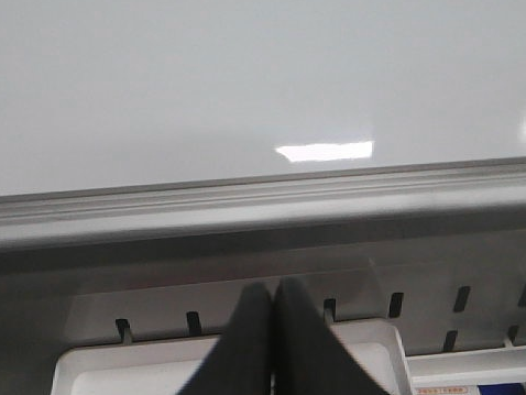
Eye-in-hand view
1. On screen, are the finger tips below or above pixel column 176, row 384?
above
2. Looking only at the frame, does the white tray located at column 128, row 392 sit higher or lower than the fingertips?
lower
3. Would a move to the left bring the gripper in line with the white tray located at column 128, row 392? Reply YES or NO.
YES
